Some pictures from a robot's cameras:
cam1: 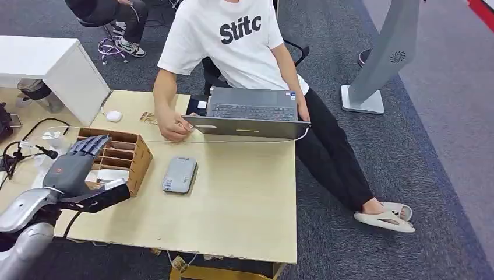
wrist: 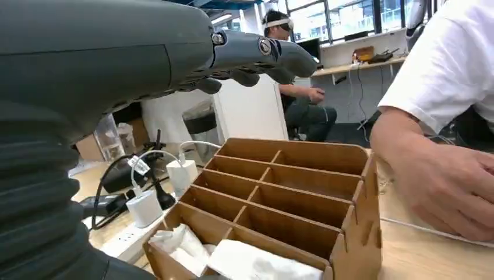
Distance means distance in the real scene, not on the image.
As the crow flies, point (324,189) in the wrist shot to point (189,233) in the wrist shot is one hundred fifty millimetres.
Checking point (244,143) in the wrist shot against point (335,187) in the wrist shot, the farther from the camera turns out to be point (244,143) in the wrist shot.
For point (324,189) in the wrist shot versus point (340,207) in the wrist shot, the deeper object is point (324,189) in the wrist shot.
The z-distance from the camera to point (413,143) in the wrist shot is three hundred six millimetres.
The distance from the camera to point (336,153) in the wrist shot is two hundred thirty-three millimetres.
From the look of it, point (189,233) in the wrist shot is two hundred sixty-six millimetres from the camera.
